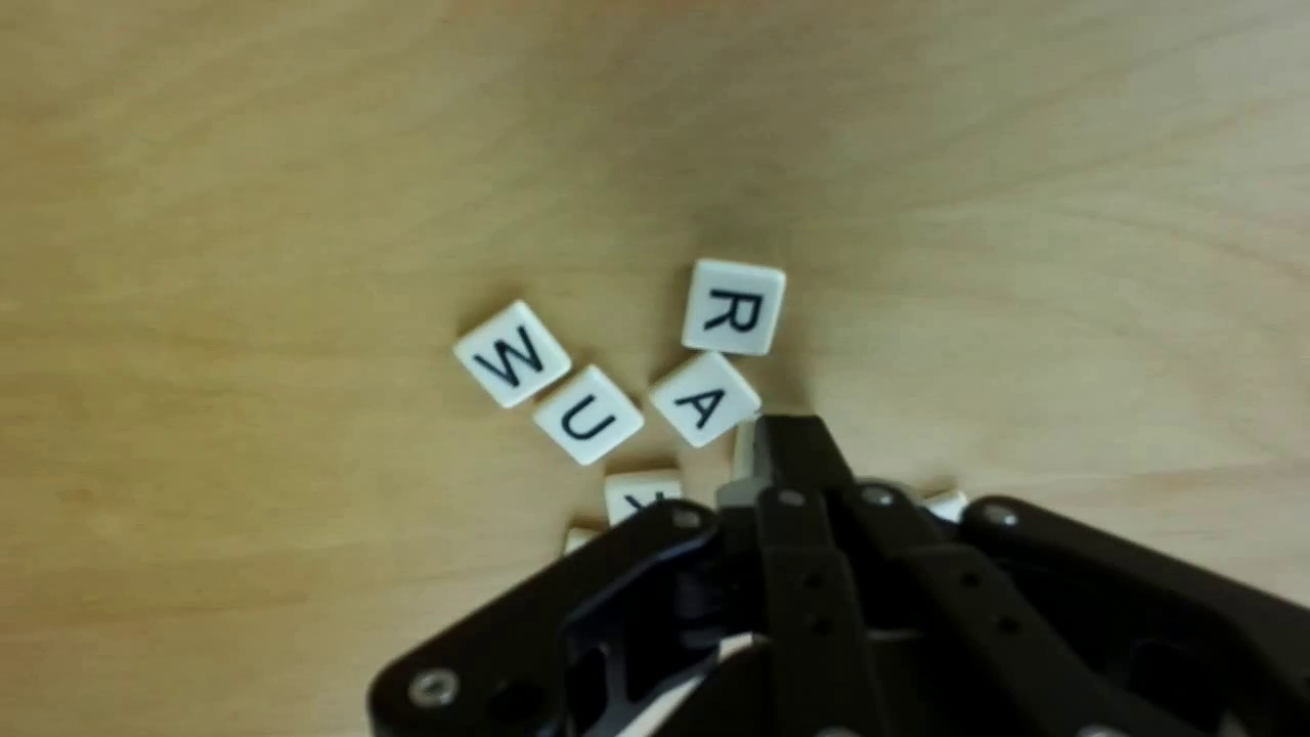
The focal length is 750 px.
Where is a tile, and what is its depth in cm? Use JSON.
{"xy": [512, 354], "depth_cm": 15.8}
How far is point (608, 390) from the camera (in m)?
0.163
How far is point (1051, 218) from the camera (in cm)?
15.0
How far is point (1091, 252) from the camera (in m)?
0.154
